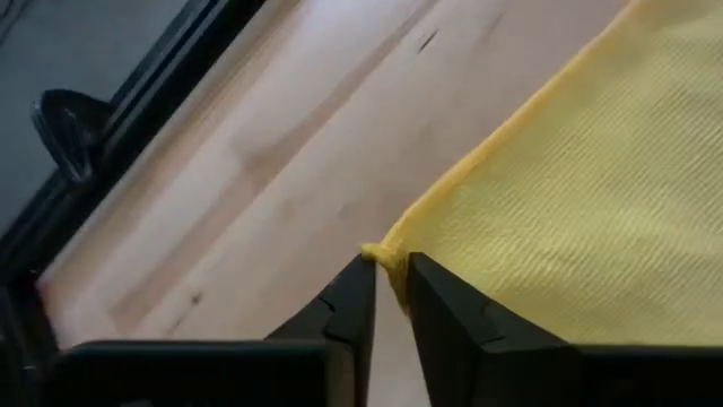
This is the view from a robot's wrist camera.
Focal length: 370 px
camera range to the point at [628, 148]: 5.3 in
camera range to the point at [95, 159]: 9.5 in
camera range to the point at [228, 147]: 8.9 in
camera range to the point at [415, 197]: 7.0 in
camera range to the point at [665, 248]: 4.9 in
